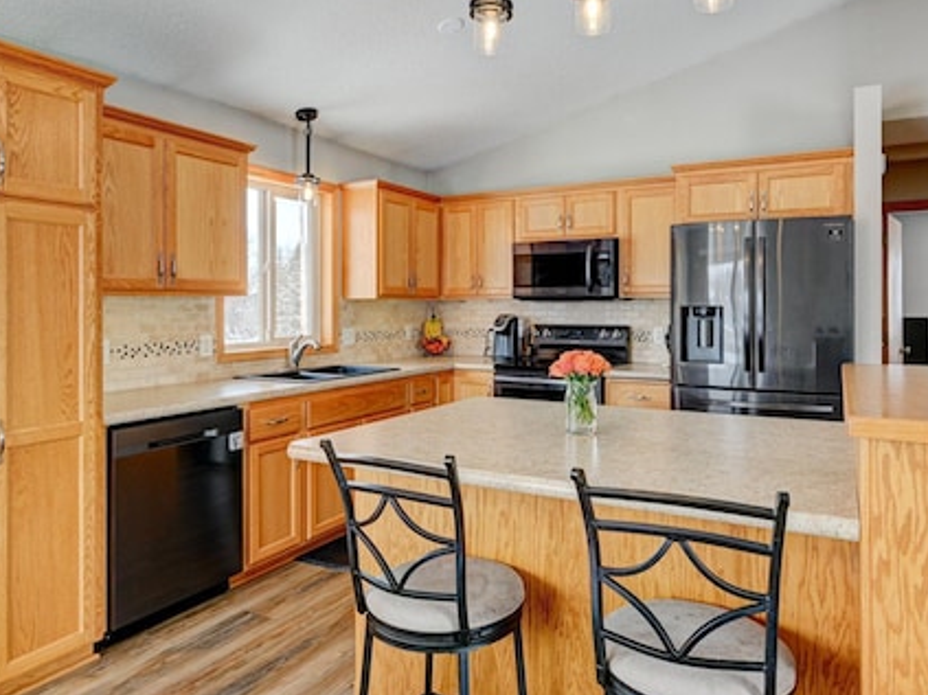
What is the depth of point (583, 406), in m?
2.146
